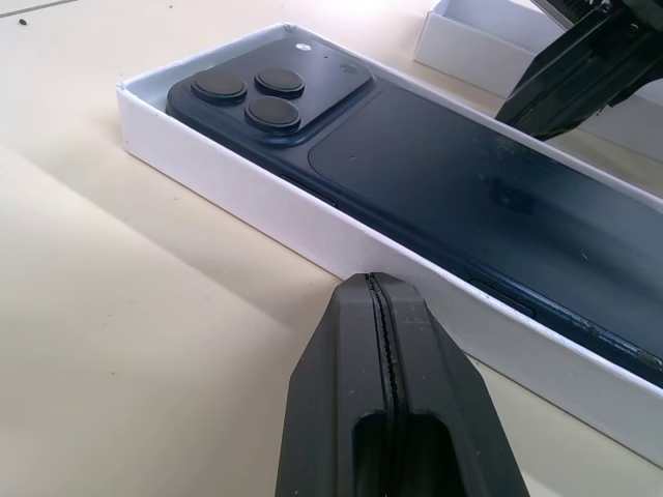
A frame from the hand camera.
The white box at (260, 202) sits 0.103 m from the camera.
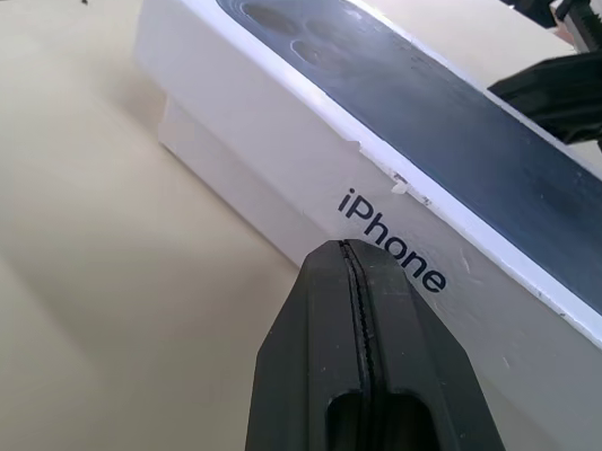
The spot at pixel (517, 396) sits 0.090 m from the camera.
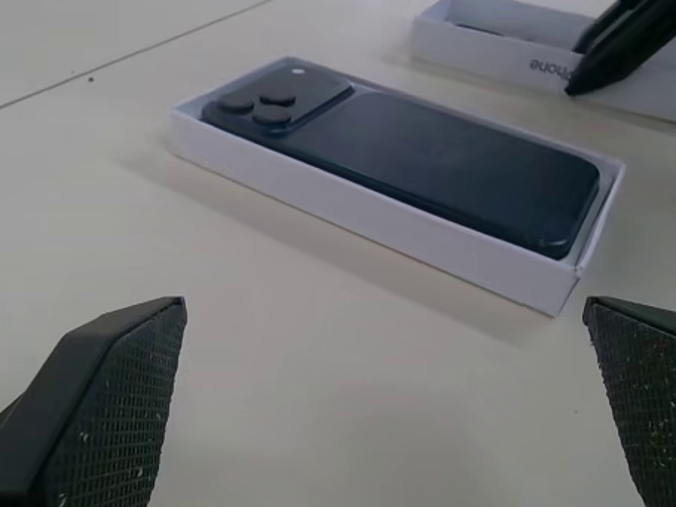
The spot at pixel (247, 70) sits 0.323 m from the camera.
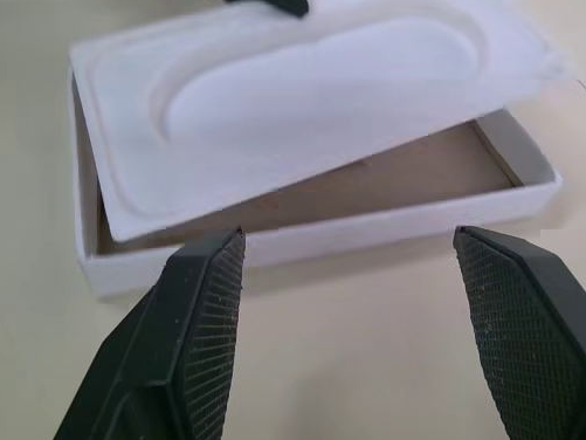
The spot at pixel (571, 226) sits 0.203 m from the camera.
